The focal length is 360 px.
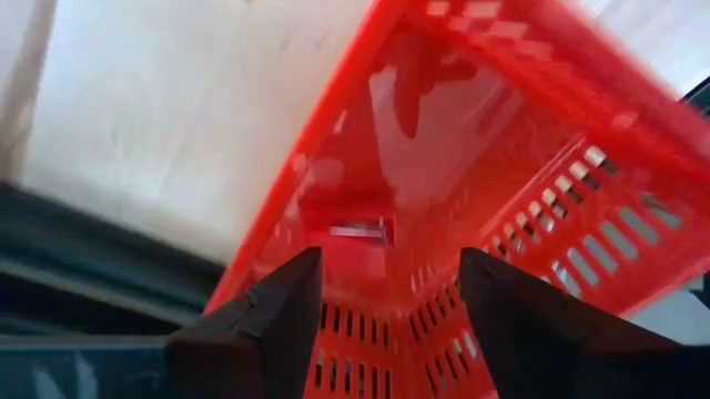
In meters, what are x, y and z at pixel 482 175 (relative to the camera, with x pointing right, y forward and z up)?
(0.052, 0.150, 0.012)

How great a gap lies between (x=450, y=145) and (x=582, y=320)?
3.53 inches

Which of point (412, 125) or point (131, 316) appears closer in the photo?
point (412, 125)

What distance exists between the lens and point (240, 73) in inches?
4.60

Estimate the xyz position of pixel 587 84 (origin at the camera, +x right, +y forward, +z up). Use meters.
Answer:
(0.055, 0.085, 0.028)

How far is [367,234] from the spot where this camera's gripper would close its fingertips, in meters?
0.039

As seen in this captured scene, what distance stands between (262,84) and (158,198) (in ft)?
0.217

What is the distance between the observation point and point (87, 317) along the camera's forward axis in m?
0.163

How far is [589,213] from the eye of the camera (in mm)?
127

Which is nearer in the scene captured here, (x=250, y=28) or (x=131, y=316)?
(x=250, y=28)

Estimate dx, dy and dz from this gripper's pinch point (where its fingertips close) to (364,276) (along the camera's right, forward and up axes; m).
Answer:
(-0.006, 0.071, -0.018)

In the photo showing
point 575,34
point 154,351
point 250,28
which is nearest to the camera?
point 154,351

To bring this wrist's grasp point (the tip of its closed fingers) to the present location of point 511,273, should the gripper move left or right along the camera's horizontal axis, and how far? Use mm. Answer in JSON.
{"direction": "right", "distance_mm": 26}

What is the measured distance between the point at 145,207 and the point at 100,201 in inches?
0.66

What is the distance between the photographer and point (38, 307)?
15.5cm

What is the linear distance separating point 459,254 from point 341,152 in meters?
0.080

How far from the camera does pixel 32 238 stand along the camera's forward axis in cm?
13.1

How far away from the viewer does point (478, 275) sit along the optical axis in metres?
0.087

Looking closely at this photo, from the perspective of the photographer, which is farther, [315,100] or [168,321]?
[168,321]

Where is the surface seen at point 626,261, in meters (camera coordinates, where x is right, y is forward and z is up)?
(0.086, 0.113, -0.018)

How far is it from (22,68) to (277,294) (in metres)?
0.111

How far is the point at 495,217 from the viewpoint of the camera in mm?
159

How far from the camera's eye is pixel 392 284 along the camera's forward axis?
7.36 inches

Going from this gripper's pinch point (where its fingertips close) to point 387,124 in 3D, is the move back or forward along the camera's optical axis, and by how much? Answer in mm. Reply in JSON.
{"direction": "forward", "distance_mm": 23}

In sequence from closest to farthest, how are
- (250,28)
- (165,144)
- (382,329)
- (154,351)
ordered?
(154,351) < (250,28) < (165,144) < (382,329)

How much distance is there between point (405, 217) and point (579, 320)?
0.335ft

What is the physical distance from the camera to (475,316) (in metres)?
0.090
